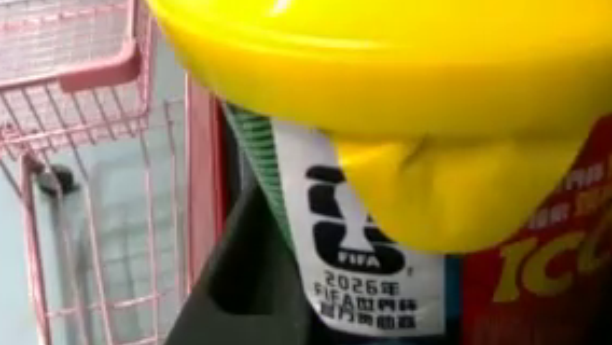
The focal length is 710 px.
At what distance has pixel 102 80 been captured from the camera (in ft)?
2.46

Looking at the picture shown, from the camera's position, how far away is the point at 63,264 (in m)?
1.47

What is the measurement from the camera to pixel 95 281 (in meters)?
1.44

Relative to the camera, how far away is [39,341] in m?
1.29

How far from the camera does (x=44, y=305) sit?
1330 millimetres

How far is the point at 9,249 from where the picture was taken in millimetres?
1549

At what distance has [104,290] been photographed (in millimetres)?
1418
